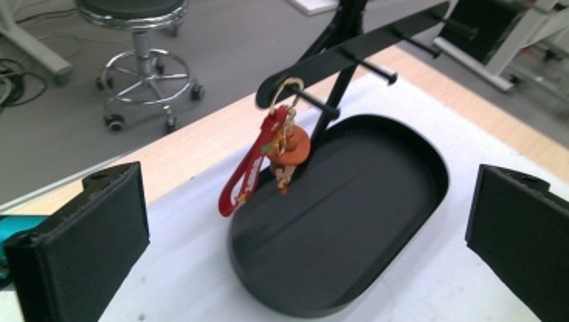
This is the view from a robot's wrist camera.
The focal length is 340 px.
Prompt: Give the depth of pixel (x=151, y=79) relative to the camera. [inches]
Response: Estimated at 47.8 inches.

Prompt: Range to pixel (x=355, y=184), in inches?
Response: 16.2 inches.

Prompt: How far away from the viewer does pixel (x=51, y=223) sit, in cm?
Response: About 6.0 centimetres.

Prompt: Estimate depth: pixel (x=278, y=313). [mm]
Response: Approximately 301 millimetres.

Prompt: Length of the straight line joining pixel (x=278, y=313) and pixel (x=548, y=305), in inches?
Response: Roughly 10.1 inches.

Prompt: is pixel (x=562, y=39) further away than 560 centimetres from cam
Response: No

